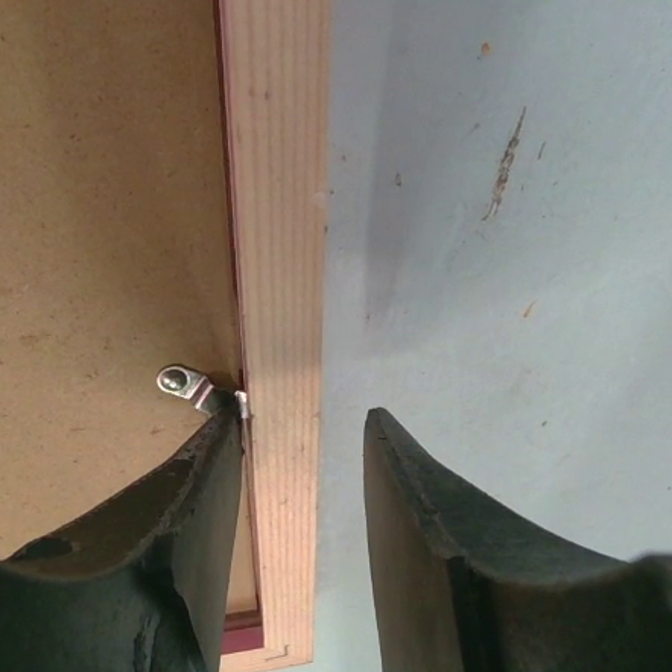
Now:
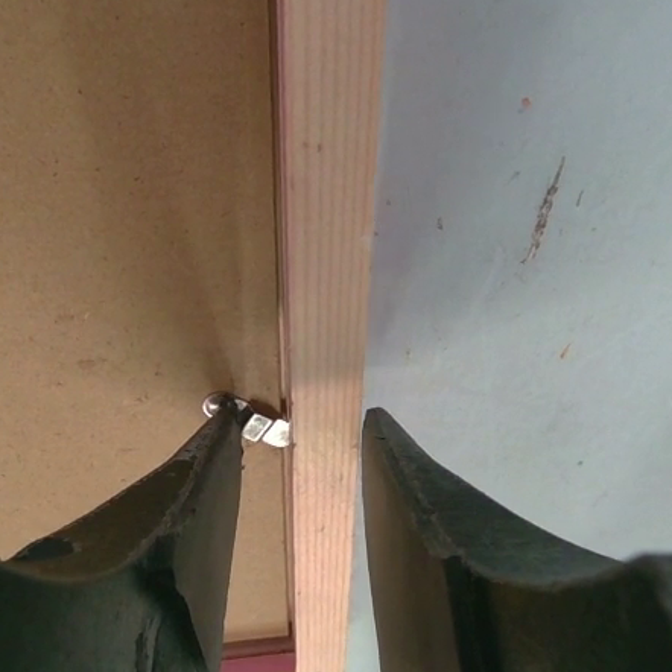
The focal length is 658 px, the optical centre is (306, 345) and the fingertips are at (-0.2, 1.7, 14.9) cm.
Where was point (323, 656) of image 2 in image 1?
[290, 628]
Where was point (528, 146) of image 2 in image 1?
[488, 96]
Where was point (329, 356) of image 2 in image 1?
[285, 323]
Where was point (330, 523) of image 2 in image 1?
[293, 495]
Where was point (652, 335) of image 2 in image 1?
[614, 292]
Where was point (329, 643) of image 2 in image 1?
[296, 615]
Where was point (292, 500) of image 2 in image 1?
[254, 473]
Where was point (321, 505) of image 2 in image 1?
[283, 477]
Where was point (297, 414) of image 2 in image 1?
[254, 384]
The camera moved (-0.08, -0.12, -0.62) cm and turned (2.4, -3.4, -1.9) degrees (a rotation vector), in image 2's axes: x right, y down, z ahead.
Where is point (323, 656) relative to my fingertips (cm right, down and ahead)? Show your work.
In image 1: (290, 628)
Lens distortion: small
Without the rotation = (290, 628) rotated by (-2.4, 3.4, 1.9) degrees = (319, 661)
Parallax in y = 661 - 656 = 5 px, too small to triangulate
Depth ~ 19.6 cm
Right of the camera = (x - centre x) * depth / focal length = (323 - 306) * 19.6 / 658 = 0.5 cm
Down from the camera = (y - centre y) * depth / focal length = (656 - 345) * 19.6 / 658 = 9.3 cm
Offset = (right, down, depth) - fingertips = (0.5, 9.3, 19.6) - (-0.2, 1.7, 14.9) = (0.7, 7.6, 4.7) cm
If I closed now, would that point be between the fingertips? no
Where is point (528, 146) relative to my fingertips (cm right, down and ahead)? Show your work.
In image 1: (488, 96)
Lens distortion: small
Without the rotation = (488, 96) rotated by (-2.4, 3.4, 1.9) degrees = (536, 130)
Parallax in y = 130 - 146 = -16 px
Pixels from centre = 130 - 345 = -215 px
Depth = (focal length * move down - pixels from centre * move ahead) / parallax = (658 * (-0.12) - (-215) * (-0.62)) / (-16) = (-78.96 - 133.3) / (-16) = -212.26 / (-16) = 13.3 cm
Right of the camera = (x - centre x) * depth / focal length = (528 - 306) * 13.3 / 658 = 4.5 cm
Down from the camera = (y - centre y) * depth / focal length = (146 - 345) * 13.3 / 658 = -4.0 cm
Offset = (right, down, depth) - fingertips = (4.5, -4.0, 13.3) - (-0.2, 1.7, 14.9) = (4.7, -5.7, -1.6) cm
If I closed now, would that point be between the fingertips? no
